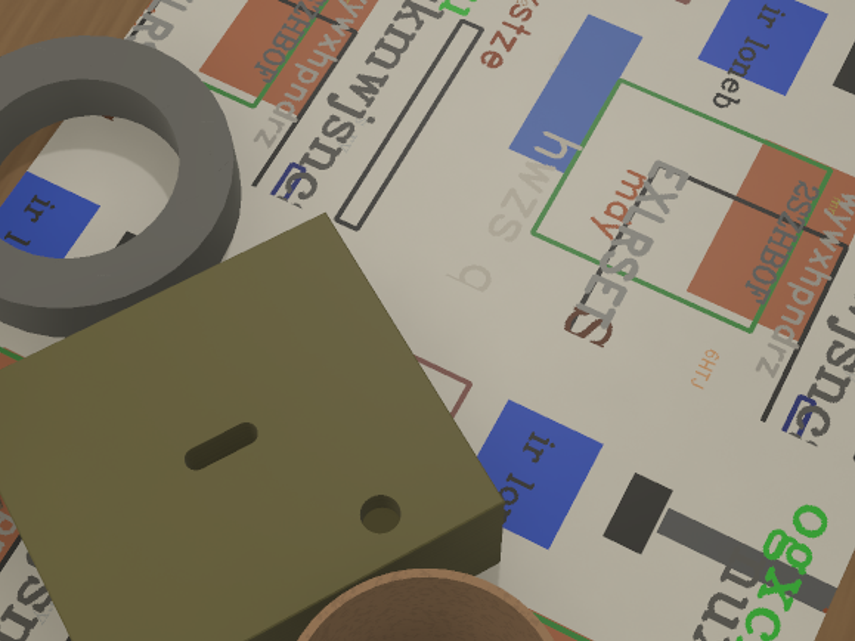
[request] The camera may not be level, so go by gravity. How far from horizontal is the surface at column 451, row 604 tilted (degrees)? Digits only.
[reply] 89
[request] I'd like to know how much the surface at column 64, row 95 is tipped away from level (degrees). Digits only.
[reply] 90
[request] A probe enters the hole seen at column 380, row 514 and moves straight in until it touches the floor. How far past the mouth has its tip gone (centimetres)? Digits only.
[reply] 1
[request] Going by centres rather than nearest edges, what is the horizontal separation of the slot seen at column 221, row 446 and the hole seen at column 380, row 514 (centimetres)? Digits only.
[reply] 5
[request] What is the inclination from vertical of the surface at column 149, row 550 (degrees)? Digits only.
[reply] 90
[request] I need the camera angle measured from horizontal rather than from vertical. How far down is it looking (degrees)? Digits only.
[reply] 63
